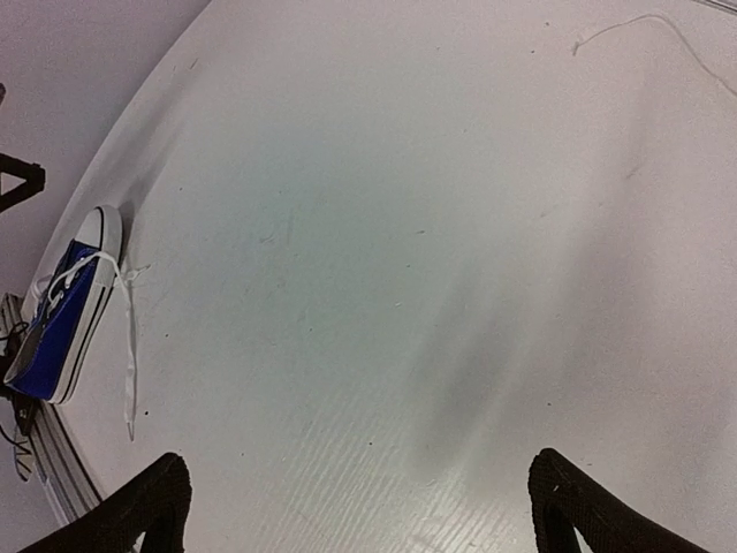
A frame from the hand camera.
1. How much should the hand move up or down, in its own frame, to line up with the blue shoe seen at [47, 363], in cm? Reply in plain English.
Shift 15.8 centimetres down.
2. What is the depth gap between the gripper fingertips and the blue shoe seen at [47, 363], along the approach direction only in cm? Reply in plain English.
About 21.1 centimetres.
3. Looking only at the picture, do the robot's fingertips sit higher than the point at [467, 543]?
Yes.
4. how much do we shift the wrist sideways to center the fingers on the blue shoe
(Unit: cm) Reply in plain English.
Best guess: 36.2 centimetres left.
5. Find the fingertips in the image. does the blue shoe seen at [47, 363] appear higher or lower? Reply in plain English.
In the image, the blue shoe seen at [47, 363] appears higher than the fingertips.
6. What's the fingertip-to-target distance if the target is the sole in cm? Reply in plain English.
I'd put it at 42.6 centimetres.
